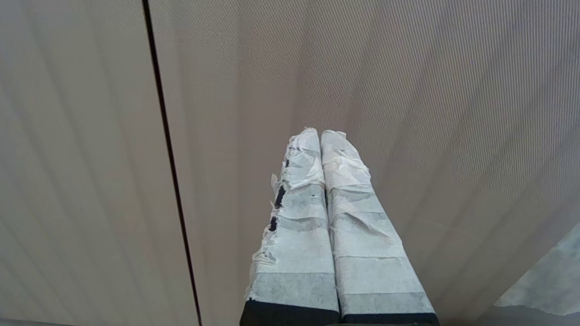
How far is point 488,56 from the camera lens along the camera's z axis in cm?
25.5

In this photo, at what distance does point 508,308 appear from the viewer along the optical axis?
1.714ft

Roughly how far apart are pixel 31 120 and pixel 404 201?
0.349 m

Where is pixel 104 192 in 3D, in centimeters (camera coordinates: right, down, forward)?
(-19.2, 3.1, 37.5)

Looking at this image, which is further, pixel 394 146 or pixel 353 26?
pixel 394 146

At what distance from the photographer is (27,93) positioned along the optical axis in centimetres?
29.5

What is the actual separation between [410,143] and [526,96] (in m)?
0.090

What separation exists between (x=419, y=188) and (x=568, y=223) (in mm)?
169

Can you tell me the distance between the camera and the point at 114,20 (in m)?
0.250

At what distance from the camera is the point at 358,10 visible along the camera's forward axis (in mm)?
238

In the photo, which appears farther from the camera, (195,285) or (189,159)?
(195,285)

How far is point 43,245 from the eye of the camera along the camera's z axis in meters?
0.451

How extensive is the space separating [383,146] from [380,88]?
58mm

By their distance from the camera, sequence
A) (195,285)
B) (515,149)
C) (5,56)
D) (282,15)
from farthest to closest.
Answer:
(195,285) > (515,149) > (5,56) > (282,15)

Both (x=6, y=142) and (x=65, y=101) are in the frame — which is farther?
(x=6, y=142)

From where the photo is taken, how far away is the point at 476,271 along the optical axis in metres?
0.443

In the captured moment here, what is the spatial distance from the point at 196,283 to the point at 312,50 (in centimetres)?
37.4

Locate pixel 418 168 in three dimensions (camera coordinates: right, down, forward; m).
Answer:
(0.117, 0.005, 0.332)

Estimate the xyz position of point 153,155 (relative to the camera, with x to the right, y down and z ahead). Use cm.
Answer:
(-12.5, -0.7, 33.5)

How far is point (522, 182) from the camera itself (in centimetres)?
33.7

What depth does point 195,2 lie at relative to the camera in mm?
239

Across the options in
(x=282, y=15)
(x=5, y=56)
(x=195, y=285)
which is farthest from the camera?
(x=195, y=285)

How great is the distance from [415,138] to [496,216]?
0.144 metres
